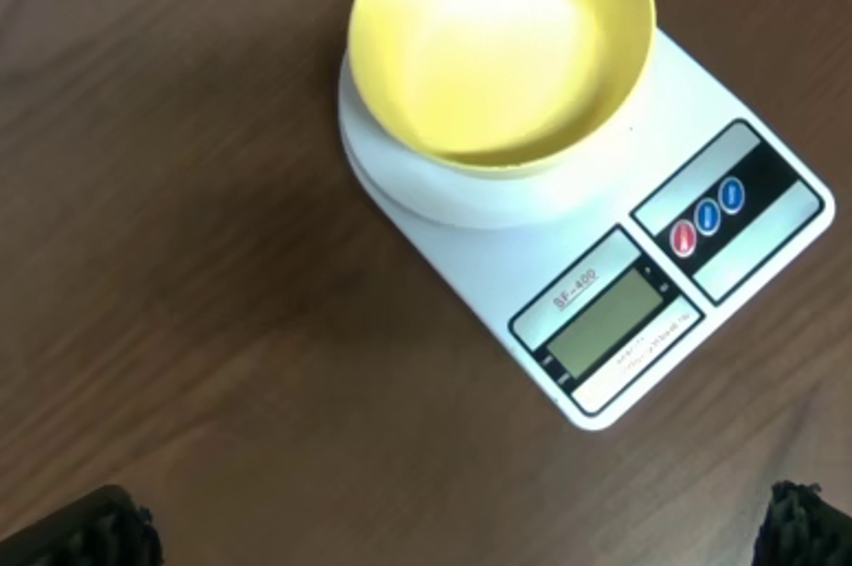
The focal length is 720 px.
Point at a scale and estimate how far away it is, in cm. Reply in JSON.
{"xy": [609, 253], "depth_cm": 31.4}
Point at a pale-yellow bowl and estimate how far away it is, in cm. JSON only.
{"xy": [501, 36], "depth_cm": 31.8}
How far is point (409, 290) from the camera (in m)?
0.346
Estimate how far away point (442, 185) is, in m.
0.317
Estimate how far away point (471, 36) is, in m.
0.320
